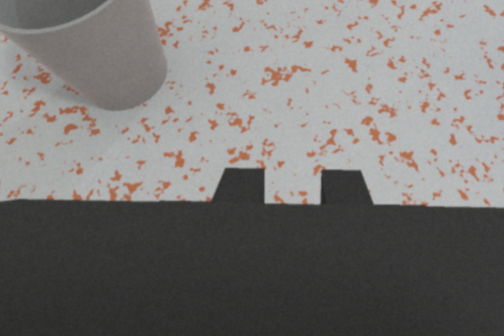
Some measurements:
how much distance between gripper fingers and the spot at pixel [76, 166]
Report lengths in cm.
21.0 cm, roughly.
